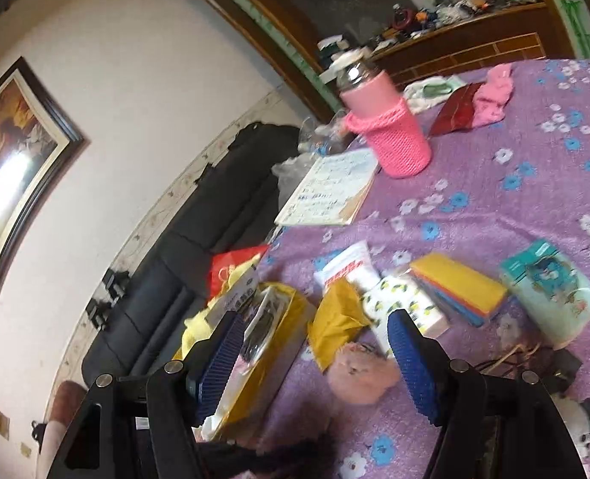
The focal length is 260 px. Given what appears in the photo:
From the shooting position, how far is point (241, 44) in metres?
1.505

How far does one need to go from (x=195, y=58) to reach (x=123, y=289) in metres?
1.473

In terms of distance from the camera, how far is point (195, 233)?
122.5cm

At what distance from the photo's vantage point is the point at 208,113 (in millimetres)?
1456

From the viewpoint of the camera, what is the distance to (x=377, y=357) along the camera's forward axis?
19.4 cm

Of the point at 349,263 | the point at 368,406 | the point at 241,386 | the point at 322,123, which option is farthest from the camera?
the point at 322,123

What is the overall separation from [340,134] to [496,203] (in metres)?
1.029

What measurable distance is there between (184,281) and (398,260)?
1.093 metres

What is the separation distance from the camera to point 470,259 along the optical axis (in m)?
0.197

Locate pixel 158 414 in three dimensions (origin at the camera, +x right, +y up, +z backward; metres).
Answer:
(-0.037, -0.045, -0.051)

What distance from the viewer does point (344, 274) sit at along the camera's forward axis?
11.45 inches

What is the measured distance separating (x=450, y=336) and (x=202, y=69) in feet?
6.115

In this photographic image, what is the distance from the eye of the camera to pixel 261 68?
1604mm

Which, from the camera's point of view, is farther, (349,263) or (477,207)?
(349,263)

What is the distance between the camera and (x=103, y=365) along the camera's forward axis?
3.227 ft

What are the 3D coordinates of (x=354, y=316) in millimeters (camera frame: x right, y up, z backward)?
(51, -66, -215)

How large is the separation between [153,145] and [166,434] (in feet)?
5.240

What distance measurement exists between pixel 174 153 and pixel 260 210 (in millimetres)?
648

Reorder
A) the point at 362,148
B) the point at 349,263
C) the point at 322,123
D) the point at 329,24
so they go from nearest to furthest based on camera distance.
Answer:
1. the point at 349,263
2. the point at 362,148
3. the point at 329,24
4. the point at 322,123

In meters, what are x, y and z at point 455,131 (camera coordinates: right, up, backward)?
(0.250, 0.174, -0.336)

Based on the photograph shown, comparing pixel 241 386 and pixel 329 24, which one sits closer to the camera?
pixel 241 386

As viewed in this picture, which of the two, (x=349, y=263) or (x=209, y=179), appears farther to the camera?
(x=209, y=179)

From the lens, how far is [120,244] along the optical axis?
48.24 inches
